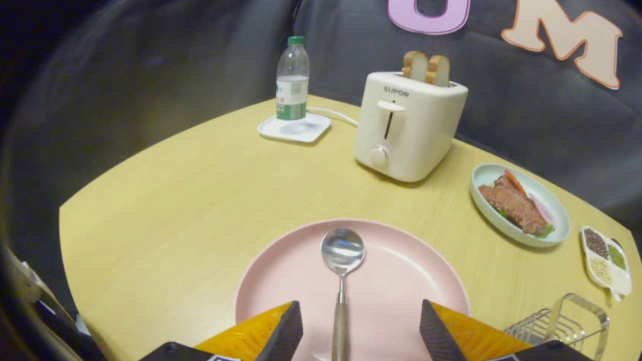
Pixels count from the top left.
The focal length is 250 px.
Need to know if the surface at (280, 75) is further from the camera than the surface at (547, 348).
Yep
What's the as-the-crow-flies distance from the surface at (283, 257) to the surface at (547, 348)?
Around 22.1 cm, point to point.
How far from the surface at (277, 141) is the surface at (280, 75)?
I'd say 15.0 cm.
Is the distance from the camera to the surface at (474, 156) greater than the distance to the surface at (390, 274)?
Yep
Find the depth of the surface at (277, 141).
48.0 cm or so.
